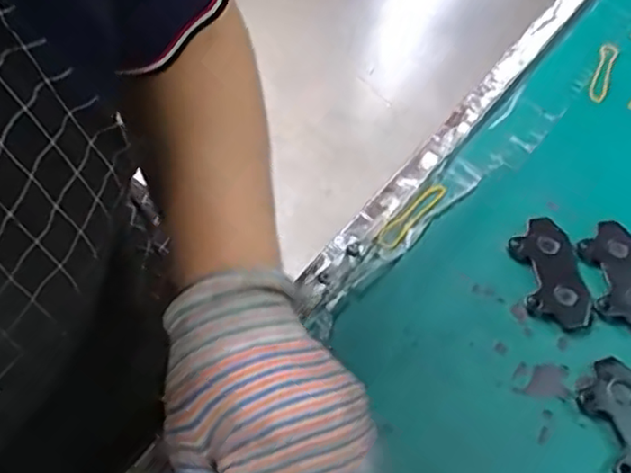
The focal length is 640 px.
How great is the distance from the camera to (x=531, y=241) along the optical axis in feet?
1.328

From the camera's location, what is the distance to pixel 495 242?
409mm

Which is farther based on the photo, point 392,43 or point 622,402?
point 392,43

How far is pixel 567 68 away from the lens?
0.489 m

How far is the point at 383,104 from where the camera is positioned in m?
1.392

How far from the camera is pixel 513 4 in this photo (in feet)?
5.070

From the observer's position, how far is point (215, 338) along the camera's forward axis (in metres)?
0.257

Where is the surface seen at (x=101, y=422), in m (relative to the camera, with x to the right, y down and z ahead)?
(-0.113, 0.098, 0.334)

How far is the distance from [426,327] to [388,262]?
48 mm

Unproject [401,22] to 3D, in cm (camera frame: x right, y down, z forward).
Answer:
(24.1, -59.5, 177.1)

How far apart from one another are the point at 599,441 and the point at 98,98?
1.018 feet

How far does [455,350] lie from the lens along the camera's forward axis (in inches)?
14.70

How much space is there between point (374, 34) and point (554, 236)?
147.9cm

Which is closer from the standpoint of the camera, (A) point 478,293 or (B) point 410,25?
(A) point 478,293

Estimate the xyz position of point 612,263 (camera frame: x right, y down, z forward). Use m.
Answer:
(0.185, 0.017, 0.398)

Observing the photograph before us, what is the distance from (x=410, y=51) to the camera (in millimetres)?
1736

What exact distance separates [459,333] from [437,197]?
9.5cm

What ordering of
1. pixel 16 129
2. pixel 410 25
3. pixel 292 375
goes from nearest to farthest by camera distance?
pixel 16 129, pixel 292 375, pixel 410 25

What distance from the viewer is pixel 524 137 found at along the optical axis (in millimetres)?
453

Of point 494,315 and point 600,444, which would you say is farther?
point 494,315

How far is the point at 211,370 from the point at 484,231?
0.229m

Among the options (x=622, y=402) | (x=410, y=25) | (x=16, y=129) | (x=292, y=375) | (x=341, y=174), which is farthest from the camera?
(x=410, y=25)

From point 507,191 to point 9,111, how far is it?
0.319 meters
